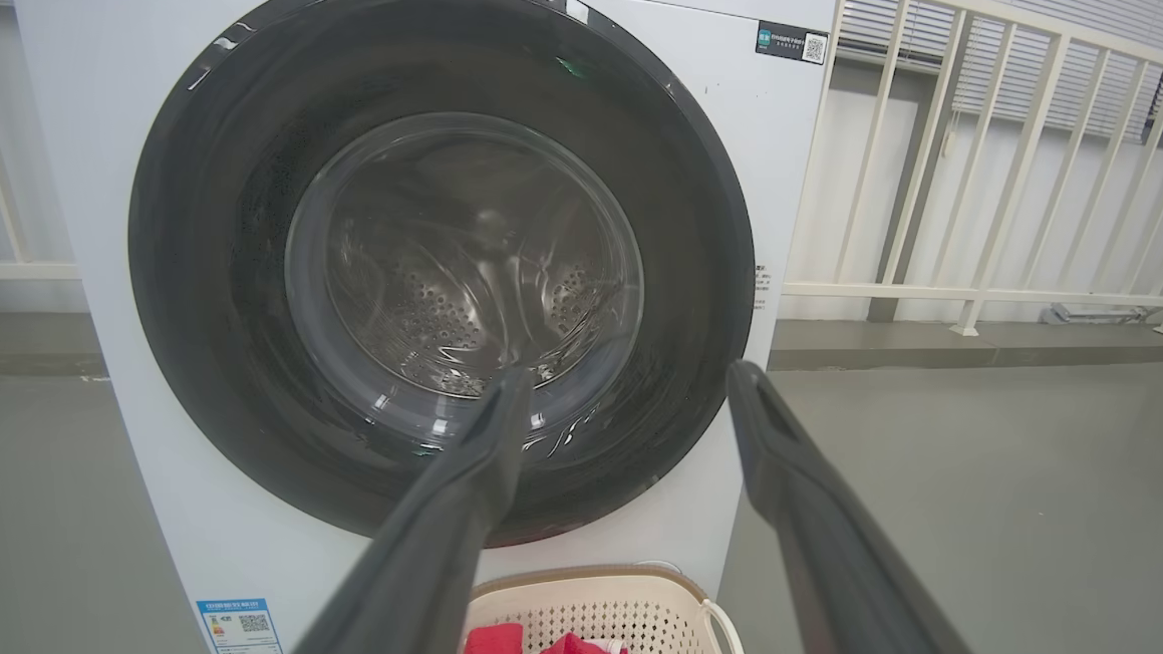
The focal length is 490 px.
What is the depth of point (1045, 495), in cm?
93.8
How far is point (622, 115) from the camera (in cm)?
37.5
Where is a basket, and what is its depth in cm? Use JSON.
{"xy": [639, 605], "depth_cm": 56.0}
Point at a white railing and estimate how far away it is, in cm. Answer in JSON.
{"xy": [1125, 259], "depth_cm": 176.6}
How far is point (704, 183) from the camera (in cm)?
39.6
